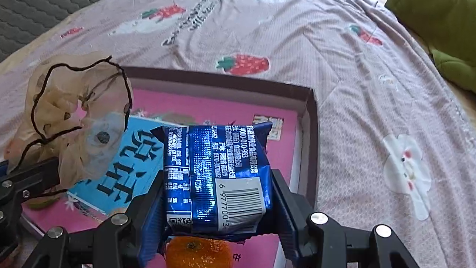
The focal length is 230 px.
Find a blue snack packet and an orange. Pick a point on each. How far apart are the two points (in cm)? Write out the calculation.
Blue snack packet: at (217, 168), depth ≈ 10.2 cm
Orange: at (196, 262), depth ≈ 10.8 cm
Difference in the image plane ≈ 5.9 cm
Depth difference = 10.8 - 10.2 = 0.6 cm
Straight-line distance = √(difference in the image plane² + depth difference²) = √(5.9² + 0.6²) = 5.9 cm
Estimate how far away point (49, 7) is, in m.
0.609
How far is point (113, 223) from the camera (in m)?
0.072
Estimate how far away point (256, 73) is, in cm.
29.7
